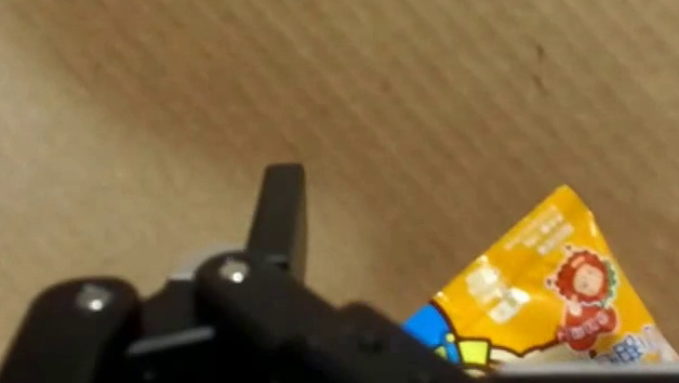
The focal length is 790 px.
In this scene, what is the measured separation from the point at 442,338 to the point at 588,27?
9.6 centimetres

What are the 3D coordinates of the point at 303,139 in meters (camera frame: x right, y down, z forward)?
(-0.010, -0.015, 0.230)

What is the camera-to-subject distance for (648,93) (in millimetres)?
217

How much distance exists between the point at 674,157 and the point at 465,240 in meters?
0.06

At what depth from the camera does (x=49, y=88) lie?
0.772 ft

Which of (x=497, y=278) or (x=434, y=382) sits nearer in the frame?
(x=434, y=382)

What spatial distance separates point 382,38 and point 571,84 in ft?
0.18

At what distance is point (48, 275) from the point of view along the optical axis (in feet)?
0.81

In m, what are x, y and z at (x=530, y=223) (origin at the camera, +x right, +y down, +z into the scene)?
(0.054, 0.009, 0.224)

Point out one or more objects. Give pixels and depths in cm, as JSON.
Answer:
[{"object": "packet", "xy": [551, 281], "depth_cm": 22.1}]

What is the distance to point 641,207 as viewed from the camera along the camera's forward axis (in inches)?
8.75

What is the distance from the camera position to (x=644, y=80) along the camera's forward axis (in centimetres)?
21.6

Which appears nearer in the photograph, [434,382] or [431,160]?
[434,382]

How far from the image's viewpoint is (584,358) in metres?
0.22

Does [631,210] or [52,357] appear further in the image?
[631,210]

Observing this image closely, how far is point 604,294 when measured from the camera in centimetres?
21.7

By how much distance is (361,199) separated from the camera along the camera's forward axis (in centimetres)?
23.1

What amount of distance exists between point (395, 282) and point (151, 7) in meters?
0.11
